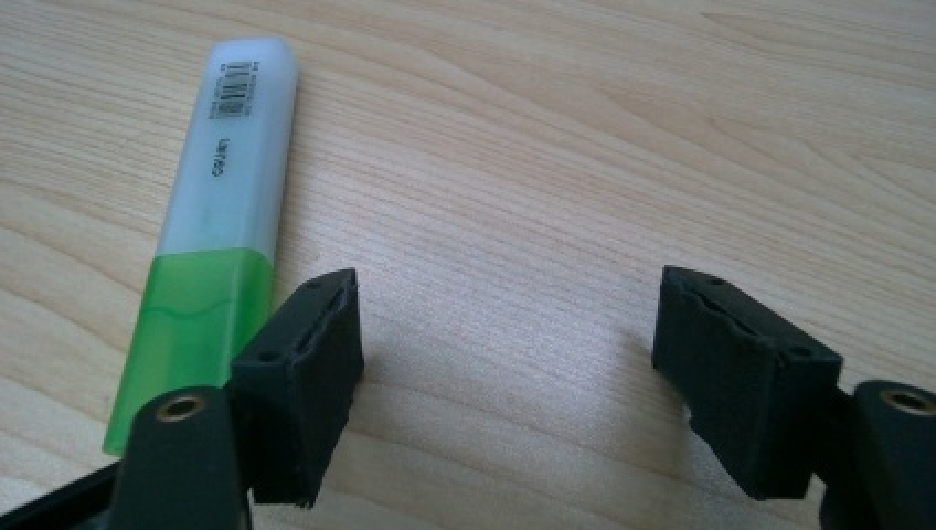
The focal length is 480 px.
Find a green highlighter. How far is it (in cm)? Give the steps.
Location: (204, 314)
Edges: (161, 237), (272, 266)
Span in the image = √((272 − 161)² + (266 − 237)²) = 115 px
Physical span ≈ 2.5 cm
Distance = focal length × physical span / span in the image = 480 × 2.5 / 115 = 10.4 cm
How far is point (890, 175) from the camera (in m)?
0.136
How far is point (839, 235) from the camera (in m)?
0.126
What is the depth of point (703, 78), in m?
0.156
